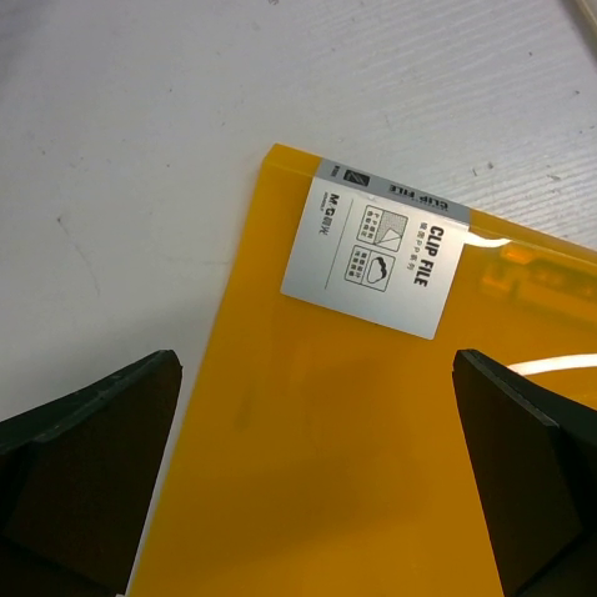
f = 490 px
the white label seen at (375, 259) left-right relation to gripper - Right.
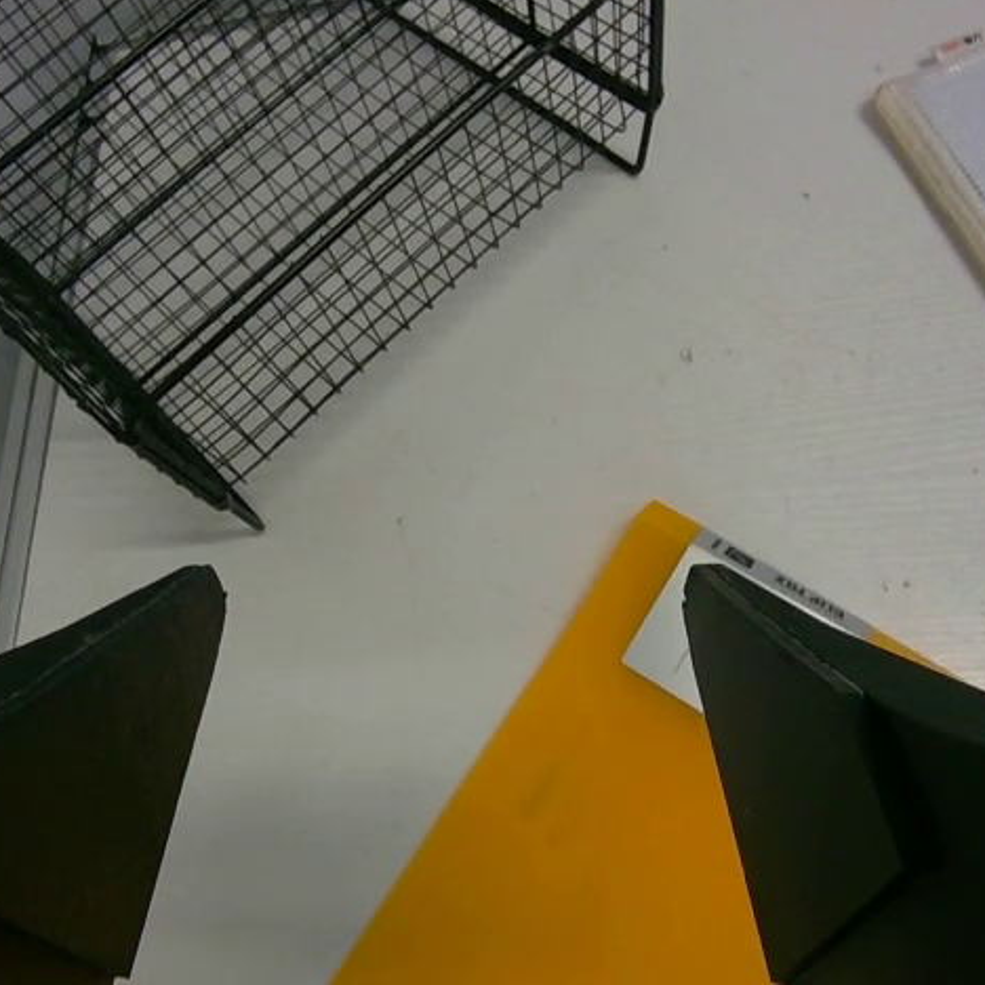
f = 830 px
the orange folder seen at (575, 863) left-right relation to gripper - Right.
